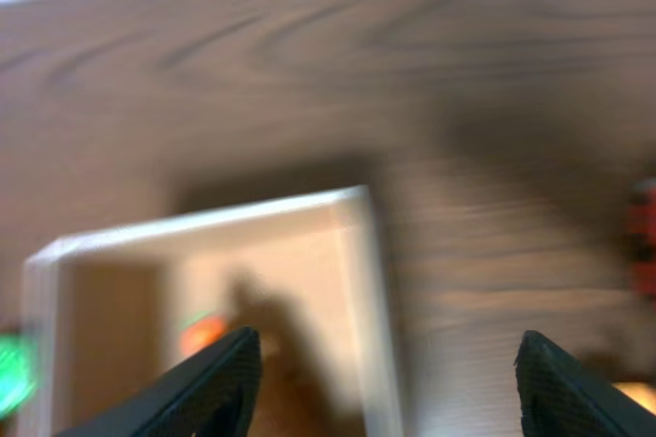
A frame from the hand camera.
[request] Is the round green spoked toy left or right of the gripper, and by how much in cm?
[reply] 27.4 centimeters to the left
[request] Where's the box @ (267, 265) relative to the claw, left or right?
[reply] left
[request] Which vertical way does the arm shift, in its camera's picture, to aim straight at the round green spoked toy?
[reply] down
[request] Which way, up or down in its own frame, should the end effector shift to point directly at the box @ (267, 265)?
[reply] down
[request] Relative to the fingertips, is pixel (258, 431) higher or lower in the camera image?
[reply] lower
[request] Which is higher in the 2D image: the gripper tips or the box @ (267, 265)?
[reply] the box @ (267, 265)
